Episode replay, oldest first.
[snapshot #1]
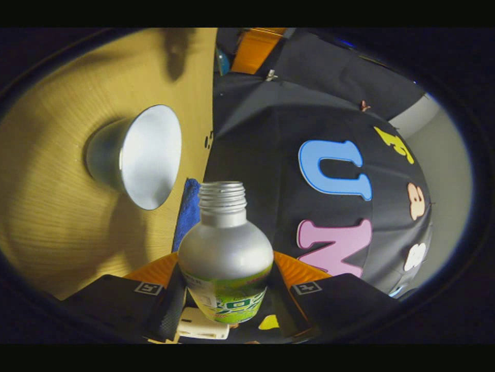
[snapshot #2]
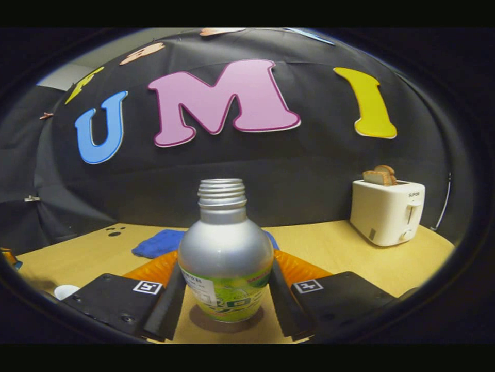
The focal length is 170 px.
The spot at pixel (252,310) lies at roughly 10.6 centimeters from the camera.
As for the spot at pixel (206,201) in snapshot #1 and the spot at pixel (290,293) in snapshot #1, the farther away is the spot at pixel (206,201) in snapshot #1.
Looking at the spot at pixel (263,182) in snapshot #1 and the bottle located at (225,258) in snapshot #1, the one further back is the spot at pixel (263,182) in snapshot #1.
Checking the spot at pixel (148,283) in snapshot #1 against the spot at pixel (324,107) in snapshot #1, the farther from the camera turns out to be the spot at pixel (324,107) in snapshot #1.
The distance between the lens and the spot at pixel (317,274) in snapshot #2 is 8.6 centimeters.
